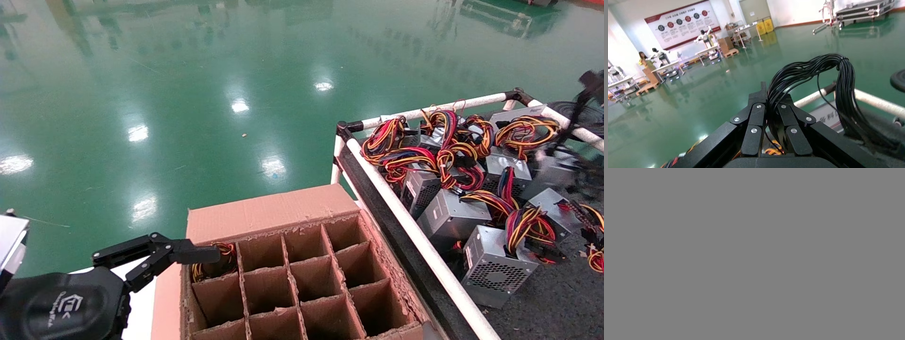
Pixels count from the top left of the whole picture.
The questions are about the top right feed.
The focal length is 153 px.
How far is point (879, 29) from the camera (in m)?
5.007
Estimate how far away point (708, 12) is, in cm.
976.7
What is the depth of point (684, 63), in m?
9.311
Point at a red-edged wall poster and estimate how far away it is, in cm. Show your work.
Pixel: (683, 22)
Edge pixels: (654, 34), (715, 15)
Span in pixels = √((715 − 654)² + (34 − 15)²) = 64 px
Real span ≈ 381.6 cm
Distance = focal length × real span ÷ span in pixels = 153 × 381.6 ÷ 64 = 912.3 cm
